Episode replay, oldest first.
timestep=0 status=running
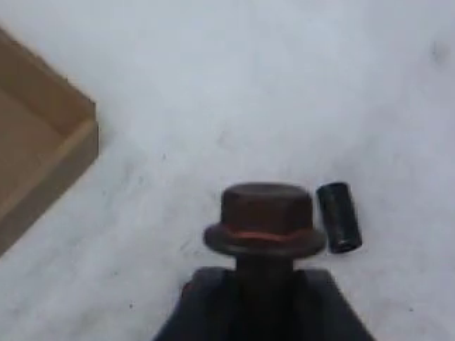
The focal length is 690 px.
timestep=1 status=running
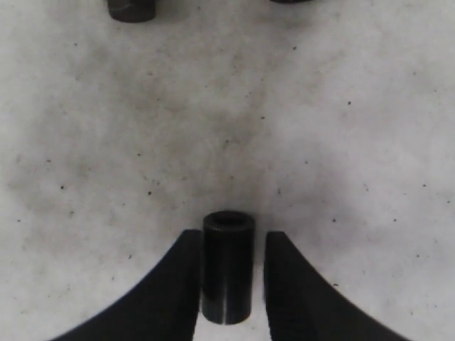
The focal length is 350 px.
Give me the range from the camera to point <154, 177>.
12.6 cm
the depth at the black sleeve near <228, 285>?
11.3 cm
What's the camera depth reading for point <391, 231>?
12.8 cm
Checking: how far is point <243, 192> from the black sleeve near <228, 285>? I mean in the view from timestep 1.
3.2 cm
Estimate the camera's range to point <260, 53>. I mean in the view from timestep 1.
11.8 cm
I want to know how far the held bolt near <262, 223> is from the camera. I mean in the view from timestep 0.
10.9 cm
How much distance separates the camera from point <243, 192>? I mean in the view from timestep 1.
12.6 cm
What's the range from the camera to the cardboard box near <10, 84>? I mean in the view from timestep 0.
39.7 cm
